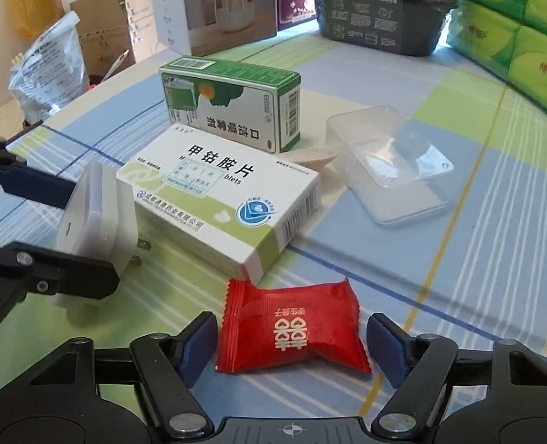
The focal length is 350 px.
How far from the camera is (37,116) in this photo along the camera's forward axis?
874 mm

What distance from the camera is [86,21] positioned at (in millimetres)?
909

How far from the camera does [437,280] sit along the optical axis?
0.571ft

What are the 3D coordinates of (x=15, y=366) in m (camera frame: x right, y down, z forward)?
(-0.143, 0.077, 0.146)

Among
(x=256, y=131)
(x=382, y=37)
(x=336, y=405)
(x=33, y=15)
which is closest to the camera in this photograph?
(x=336, y=405)

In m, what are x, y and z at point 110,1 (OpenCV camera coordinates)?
(-0.494, -0.661, 0.839)

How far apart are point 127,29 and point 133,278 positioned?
39.04 inches

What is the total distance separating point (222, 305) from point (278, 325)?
4.0 cm

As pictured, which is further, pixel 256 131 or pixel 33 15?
pixel 33 15

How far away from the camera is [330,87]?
335 millimetres

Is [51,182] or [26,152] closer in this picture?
[51,182]

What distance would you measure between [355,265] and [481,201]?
0.352 feet

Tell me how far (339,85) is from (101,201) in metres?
0.268

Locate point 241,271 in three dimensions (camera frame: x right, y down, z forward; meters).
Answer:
(-0.016, 0.024, 0.171)

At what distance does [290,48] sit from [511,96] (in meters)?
0.279

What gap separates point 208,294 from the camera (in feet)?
0.589

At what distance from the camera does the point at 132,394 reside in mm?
129

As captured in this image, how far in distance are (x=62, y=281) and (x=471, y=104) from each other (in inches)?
14.52

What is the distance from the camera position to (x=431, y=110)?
0.299m

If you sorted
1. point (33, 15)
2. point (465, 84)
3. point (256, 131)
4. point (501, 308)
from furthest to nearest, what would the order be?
point (33, 15)
point (465, 84)
point (256, 131)
point (501, 308)

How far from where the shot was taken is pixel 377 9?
0.366 metres

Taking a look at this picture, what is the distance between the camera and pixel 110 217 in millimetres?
149
